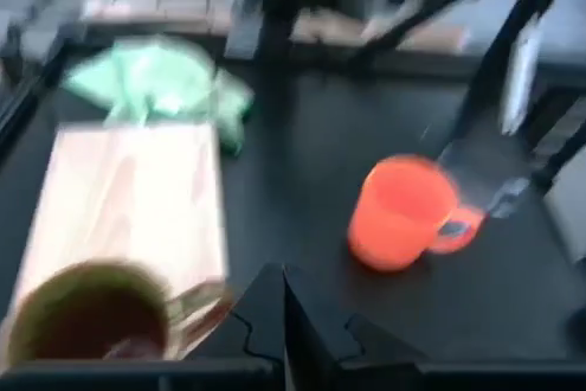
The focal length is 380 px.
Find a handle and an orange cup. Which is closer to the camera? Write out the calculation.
Handle: pixel (211, 292), depth ≈ 25.1 cm
Orange cup: pixel (407, 203), depth ≈ 41.1 cm
Compare the depths: 25.1 < 41.1
Closer: handle
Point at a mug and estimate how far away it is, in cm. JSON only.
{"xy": [103, 313], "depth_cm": 27.4}
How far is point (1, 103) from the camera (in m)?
0.556
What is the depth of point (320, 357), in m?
0.072
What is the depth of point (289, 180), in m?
0.494
